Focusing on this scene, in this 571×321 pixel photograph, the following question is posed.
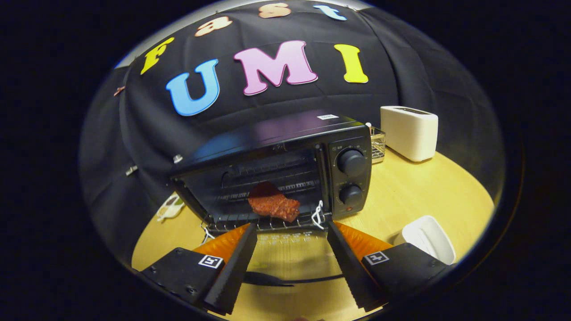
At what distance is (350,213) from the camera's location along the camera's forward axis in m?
0.230

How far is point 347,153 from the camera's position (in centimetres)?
16.8

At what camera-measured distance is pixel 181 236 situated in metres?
0.264

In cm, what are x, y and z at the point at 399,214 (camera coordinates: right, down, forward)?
(20.7, 10.3, 20.3)

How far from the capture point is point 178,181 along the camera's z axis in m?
0.195

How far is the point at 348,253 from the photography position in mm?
79

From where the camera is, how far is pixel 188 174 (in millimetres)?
186

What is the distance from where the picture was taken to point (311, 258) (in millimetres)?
183

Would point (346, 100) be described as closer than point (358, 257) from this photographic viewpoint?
No

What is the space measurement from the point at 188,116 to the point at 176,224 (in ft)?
1.964

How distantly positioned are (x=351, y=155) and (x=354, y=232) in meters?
0.100

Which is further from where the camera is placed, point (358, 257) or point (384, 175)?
point (384, 175)

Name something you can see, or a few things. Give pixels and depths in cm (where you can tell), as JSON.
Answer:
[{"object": "white toaster", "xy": [409, 132], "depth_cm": 30.1}, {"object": "white container", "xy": [429, 238]}, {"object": "black toaster oven", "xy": [285, 142], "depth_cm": 16.7}, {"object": "small pale dish", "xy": [170, 207], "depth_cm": 37.5}, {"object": "small wire rack", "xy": [377, 142]}]

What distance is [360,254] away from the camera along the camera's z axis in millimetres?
75

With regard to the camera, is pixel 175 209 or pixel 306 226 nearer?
pixel 306 226

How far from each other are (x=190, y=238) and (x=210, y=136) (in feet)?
1.864

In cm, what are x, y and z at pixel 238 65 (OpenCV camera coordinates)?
(-24.9, -56.2, 51.1)

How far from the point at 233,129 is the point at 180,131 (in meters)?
0.310
